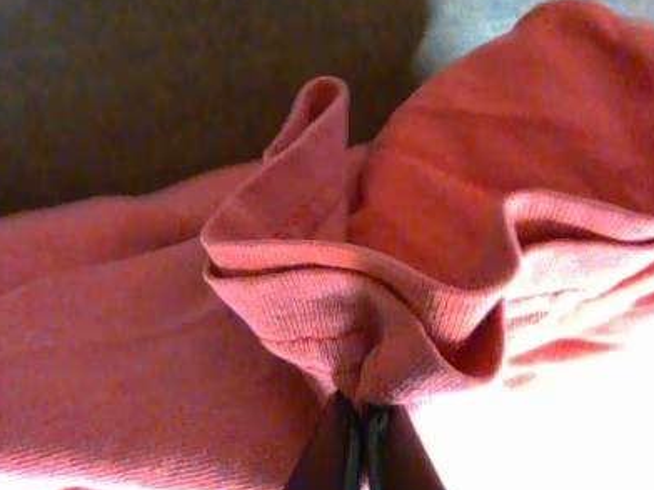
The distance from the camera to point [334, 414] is 8.2 cm.
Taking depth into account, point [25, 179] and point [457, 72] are 12.1 cm apart.
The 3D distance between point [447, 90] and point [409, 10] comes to 3.1 cm.
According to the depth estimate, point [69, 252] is 15.1 cm from the camera.
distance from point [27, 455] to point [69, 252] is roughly 5.2 cm
